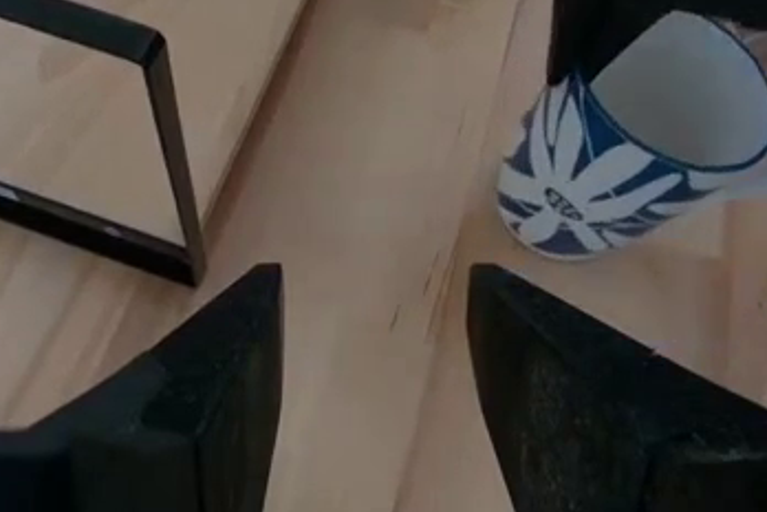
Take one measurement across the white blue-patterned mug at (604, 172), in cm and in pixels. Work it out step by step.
True size ~ 12.6 cm
Endpoints: (511, 229), (766, 75)
Size in the image = sqrt((766 - 511)**2 + (229 - 75)**2) = 298 px
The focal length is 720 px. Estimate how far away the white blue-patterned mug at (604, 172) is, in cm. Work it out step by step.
Distance = focal length * true size / size in the image = 720 * 12.6 / 298 = 30.4 cm
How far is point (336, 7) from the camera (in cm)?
42.0
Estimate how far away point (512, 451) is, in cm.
8.9
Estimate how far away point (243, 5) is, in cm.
35.4
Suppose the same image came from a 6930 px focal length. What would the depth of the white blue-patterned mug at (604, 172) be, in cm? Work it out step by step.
Distance = focal length * true size / size in the image = 6930 * 12.6 / 298 = 293.0 cm
